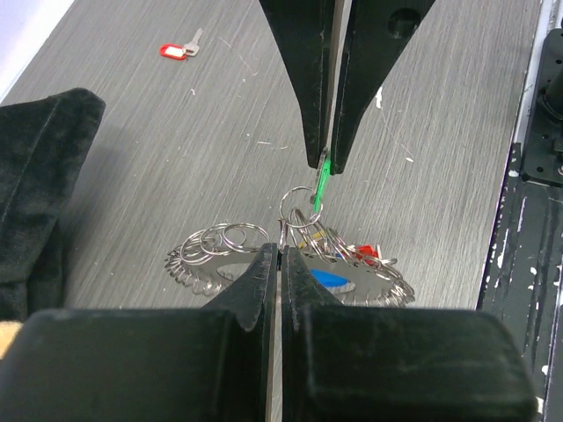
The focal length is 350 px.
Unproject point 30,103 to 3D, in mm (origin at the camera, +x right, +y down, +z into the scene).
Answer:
(-241, -105, 327)

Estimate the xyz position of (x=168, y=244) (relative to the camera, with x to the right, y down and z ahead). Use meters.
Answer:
(-0.131, 0.037, 0.399)

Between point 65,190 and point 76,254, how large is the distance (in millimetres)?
115

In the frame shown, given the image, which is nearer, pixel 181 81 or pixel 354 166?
pixel 354 166

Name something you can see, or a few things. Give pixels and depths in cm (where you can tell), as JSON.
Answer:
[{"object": "loose red key", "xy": [175, 51], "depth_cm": 50.2}, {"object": "keyring", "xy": [207, 258]}]

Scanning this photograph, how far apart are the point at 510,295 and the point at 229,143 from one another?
1.129 ft

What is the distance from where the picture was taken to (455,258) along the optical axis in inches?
13.36

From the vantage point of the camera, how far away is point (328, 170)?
152 millimetres

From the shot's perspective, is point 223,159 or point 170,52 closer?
point 223,159

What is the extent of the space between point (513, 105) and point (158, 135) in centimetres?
43.1

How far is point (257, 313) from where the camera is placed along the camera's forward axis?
0.075 meters

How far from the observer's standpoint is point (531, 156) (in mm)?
354

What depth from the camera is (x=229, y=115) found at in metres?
0.448

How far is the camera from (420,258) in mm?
345

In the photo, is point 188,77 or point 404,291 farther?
point 188,77

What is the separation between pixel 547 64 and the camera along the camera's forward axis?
387 millimetres

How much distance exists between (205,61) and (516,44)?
401mm

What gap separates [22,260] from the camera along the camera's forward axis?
313 millimetres
